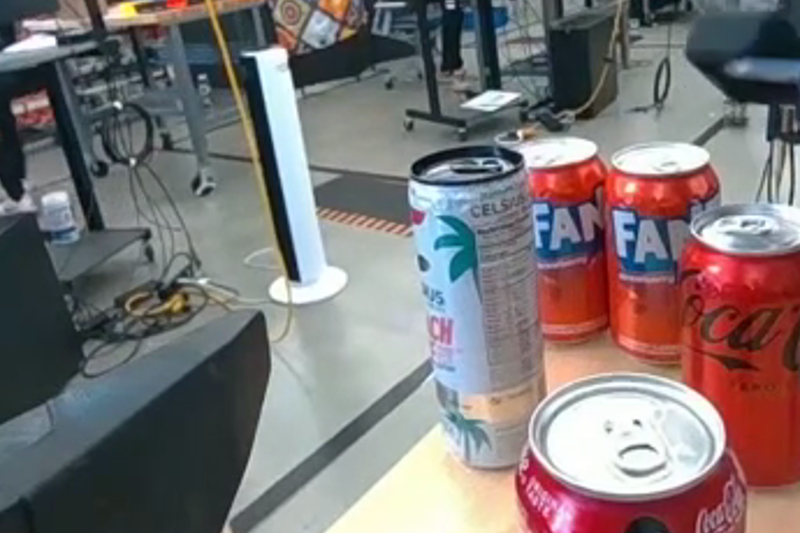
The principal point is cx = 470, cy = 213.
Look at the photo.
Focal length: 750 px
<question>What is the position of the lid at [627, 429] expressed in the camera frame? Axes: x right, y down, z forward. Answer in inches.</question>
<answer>(1.8, 2.4, 8.4)</answer>
